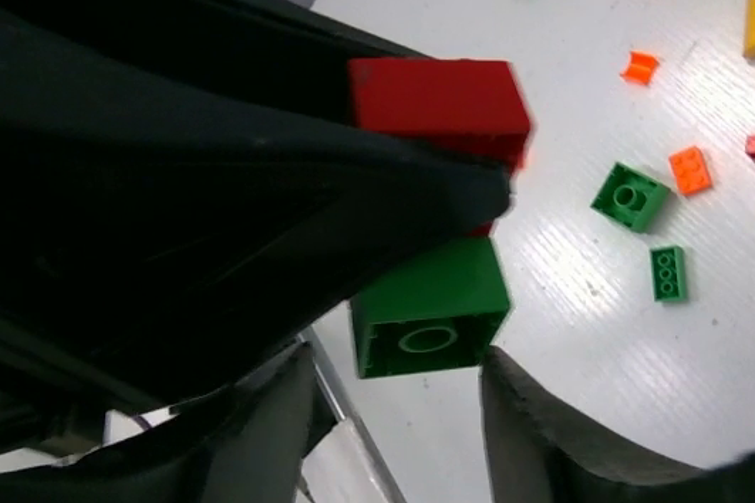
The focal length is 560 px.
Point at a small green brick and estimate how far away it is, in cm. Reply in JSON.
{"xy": [667, 260], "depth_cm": 32.7}
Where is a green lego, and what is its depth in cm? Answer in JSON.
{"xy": [434, 314], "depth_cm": 11.5}
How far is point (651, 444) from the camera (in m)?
0.336
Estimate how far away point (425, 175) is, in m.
0.096
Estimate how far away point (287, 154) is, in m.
0.083
